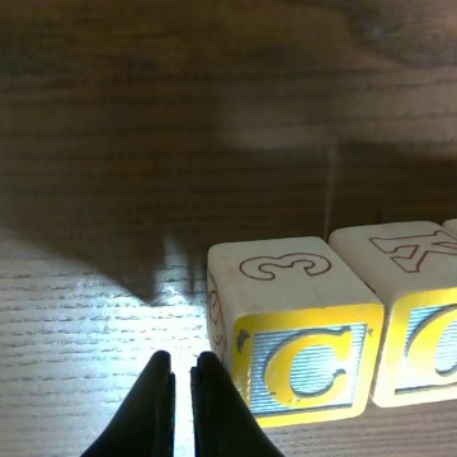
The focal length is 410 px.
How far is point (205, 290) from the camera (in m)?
0.108
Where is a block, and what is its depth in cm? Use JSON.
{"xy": [295, 309], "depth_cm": 7.7}
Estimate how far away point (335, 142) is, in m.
0.096
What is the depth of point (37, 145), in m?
0.089
